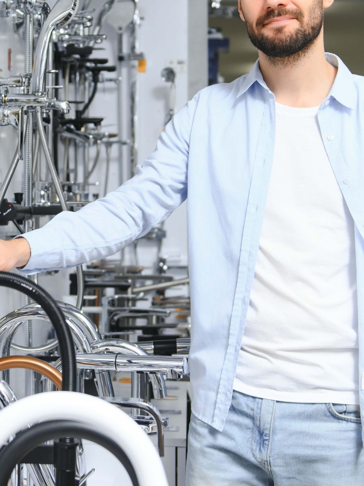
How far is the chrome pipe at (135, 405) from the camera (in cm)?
114.8
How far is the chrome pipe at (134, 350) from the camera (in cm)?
131.8
